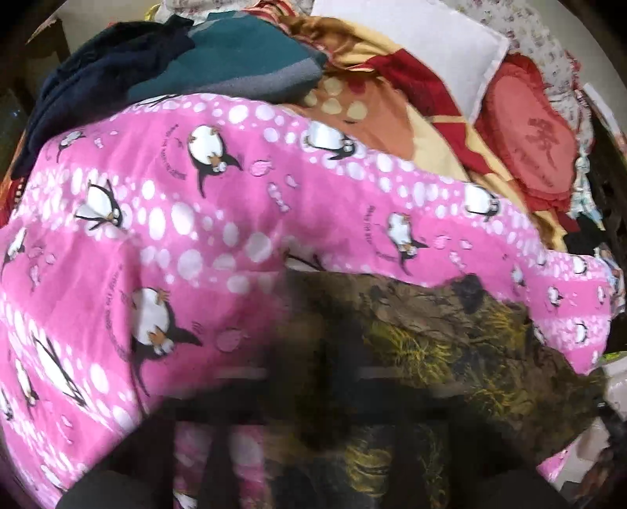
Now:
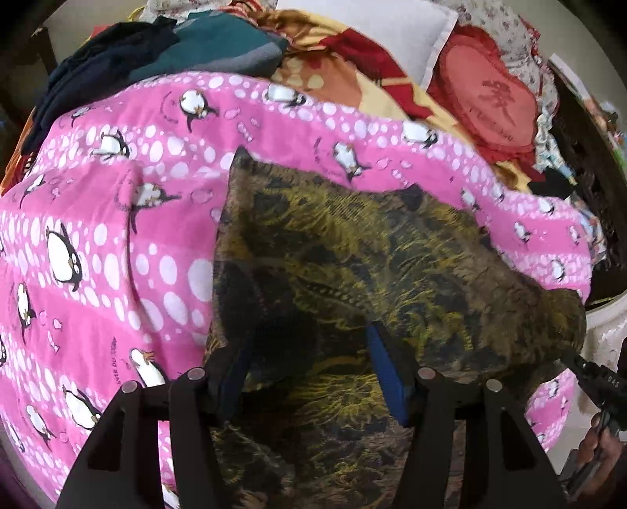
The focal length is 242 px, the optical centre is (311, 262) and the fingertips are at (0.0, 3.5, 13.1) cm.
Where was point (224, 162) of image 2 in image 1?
[252, 248]
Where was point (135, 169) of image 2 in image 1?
[128, 261]
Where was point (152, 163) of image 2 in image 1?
[153, 241]
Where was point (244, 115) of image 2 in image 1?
[277, 170]
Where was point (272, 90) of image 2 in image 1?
[314, 132]
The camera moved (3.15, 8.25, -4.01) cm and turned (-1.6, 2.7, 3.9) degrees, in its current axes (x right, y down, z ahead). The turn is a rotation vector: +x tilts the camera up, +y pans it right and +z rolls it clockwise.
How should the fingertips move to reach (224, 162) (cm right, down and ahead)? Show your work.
Same point in image 1: (252, 248)
Lens distortion: too large to triangulate
Depth by eye ≈ 20.2 cm
Right of the camera ≈ -8.2 cm
Down from the camera ≈ -9.4 cm
From the fingertips = (right, down, depth) - fingertips = (-8.2, -9.4, 20.2) - (0.0, 3.5, 13.1) = (-8.2, -12.9, 7.1) cm
Would closing now pinch that exact spot? no
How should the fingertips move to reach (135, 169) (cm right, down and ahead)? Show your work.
Same point in image 1: (128, 261)
Lens distortion: too large to triangulate
Depth by eye ≈ 14.9 cm
Right of the camera ≈ -14.6 cm
Down from the camera ≈ -7.7 cm
From the fingertips = (right, down, depth) - fingertips = (-14.6, -7.7, 14.9) - (0.0, 3.5, 13.1) = (-14.6, -11.2, 1.8) cm
Would closing now pinch that exact spot? no
